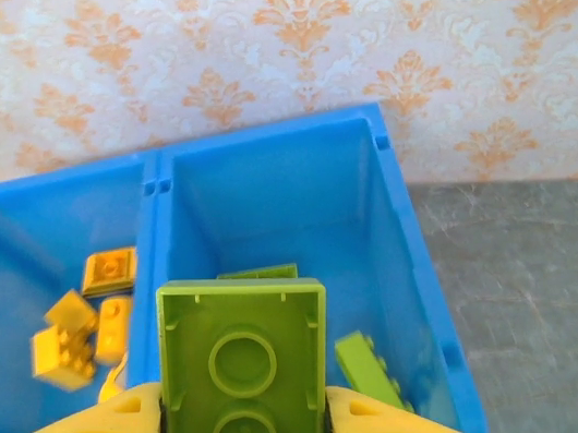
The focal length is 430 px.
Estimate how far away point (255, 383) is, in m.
0.082
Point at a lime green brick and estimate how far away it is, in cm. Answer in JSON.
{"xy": [363, 371], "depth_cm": 26.9}
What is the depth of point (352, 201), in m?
0.341
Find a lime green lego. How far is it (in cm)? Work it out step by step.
Location: (242, 339)
Endpoints: (163, 395), (324, 395)
Apparent size = 324 - 163 = 161 px
Real size: about 3.0 cm
Depth = focal length * real size / apparent size = 430 * 3.0 / 161 = 8.0 cm
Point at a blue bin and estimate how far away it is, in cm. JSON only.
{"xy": [305, 191], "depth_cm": 33.1}
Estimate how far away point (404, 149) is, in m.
0.355
